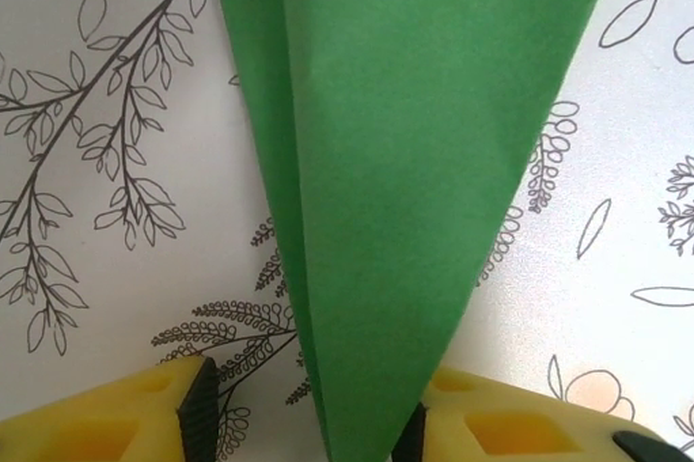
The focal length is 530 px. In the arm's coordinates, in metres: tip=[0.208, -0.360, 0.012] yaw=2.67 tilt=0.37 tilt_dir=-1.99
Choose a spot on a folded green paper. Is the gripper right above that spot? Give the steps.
Folded green paper: pixel (424, 132)
Spot straight below the gripper: (302, 380)
Gap right in the image ~ 0.018 m
Gap up in the image ~ 0.043 m
Image right, in the arm's axes = (cos(yaw), sin(yaw)) = (cos(2.67), sin(2.67)) = (-0.891, 0.454)
Image up, in the arm's axes = (-sin(yaw), cos(yaw)) = (-0.454, -0.891)
Move = gap right * image right + gap up * image up = 0.018 * (-0.891, 0.454) + 0.043 * (-0.454, -0.891) = (-0.036, -0.030) m
New position = tip + move = (0.208, -0.360) + (-0.036, -0.030) = (0.172, -0.390) m
Distance to move = sqrt((-0.036)**2 + (-0.030)**2) = 0.047 m
Lined up (within 0.02 m)? 0.047 >= 0.02, so no
